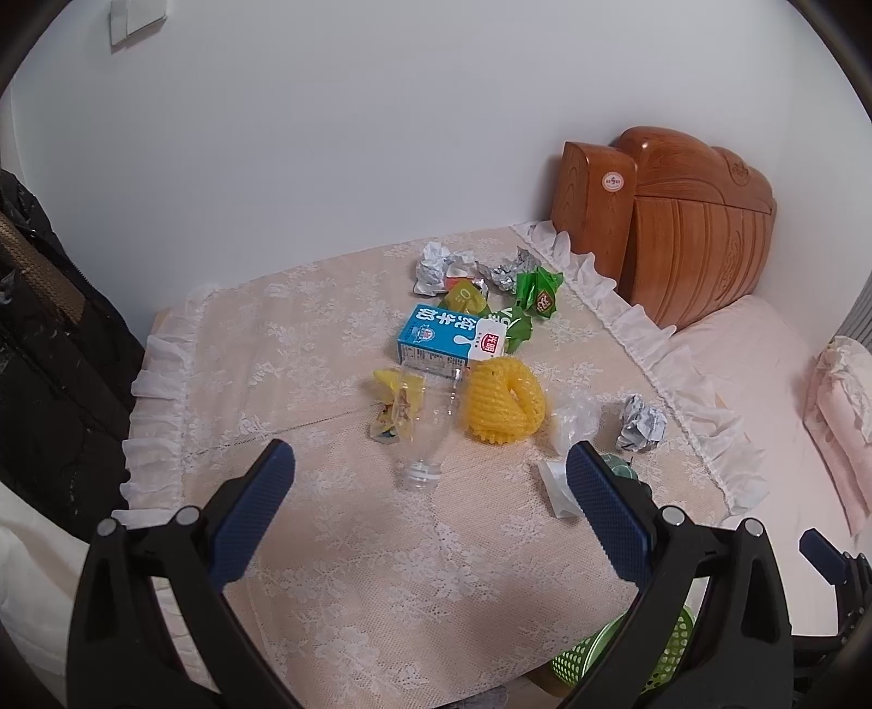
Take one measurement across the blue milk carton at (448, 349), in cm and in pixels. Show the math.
Real size ≈ 7.0 cm
Edge pixels: (443, 373), (457, 312)
Size in the image = √((457 − 443)² + (373 − 312)²) = 63 px
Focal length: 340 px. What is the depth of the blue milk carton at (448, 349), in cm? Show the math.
Depth = focal length × real size / size in the image = 340 × 7.0 / 63 = 37.8 cm
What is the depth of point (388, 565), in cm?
23.4
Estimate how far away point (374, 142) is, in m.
0.409
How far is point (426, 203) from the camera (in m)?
0.510
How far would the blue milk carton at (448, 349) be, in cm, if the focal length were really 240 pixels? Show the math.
Depth = focal length × real size / size in the image = 240 × 7.0 / 63 = 26.7 cm
